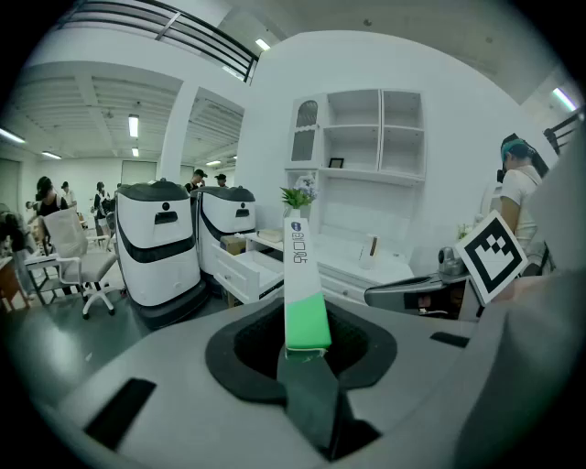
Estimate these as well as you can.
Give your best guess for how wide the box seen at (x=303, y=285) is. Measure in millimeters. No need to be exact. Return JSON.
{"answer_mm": 28}
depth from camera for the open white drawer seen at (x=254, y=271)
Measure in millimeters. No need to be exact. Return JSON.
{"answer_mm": 516}
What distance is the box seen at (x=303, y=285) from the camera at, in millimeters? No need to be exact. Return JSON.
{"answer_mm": 100}
